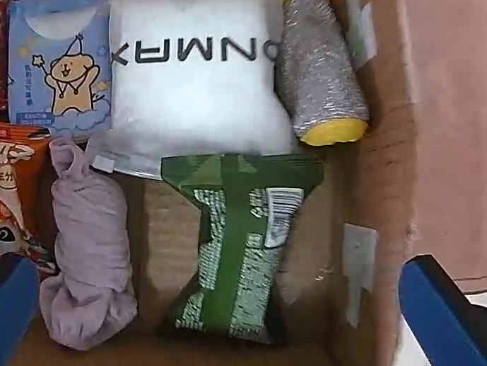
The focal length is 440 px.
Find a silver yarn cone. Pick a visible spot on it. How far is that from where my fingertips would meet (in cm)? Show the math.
Where the fingertips would meet: at (222, 249), depth ≈ 12.9 cm
Silver yarn cone: at (317, 71), depth ≈ 21.2 cm
Forward = object depth - fingertip depth = 21.2 - 12.9 = 8.3 cm
Right of the fingertips ≈ 4.7 cm
Down from the fingertips ≈ -6.5 cm
Distance = √(forward² + right² + down²) = √(8.3² + 4.7² + (-6.5)²) = 11.5 cm
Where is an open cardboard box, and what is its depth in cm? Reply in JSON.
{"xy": [384, 106], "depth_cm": 18.9}
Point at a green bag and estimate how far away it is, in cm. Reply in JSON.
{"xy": [242, 248], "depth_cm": 19.9}
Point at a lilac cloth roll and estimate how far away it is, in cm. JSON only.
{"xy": [87, 255], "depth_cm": 22.5}
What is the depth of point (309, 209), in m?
0.256
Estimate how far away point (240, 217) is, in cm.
19.9
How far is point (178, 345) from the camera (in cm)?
23.2
